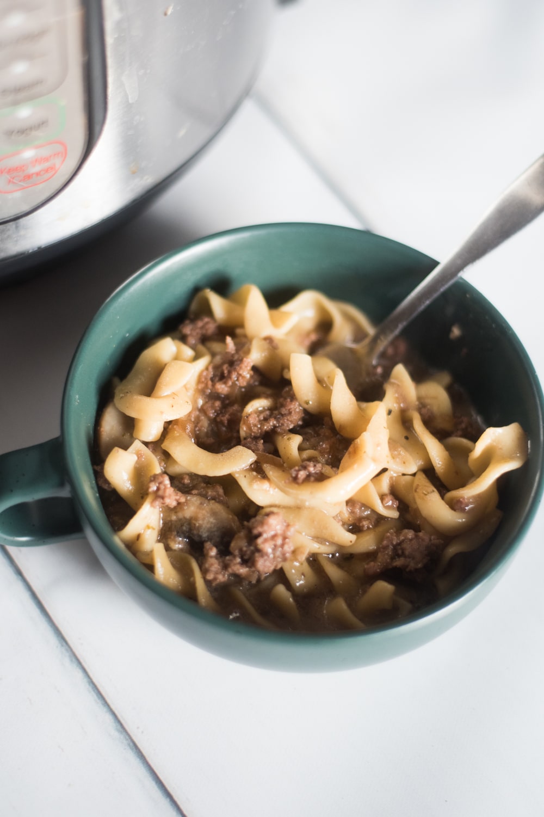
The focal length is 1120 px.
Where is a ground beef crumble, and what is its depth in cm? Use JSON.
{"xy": [251, 551], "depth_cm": 27.6}
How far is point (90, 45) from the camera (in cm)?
25.3
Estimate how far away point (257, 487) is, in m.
0.288
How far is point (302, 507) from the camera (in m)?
0.288
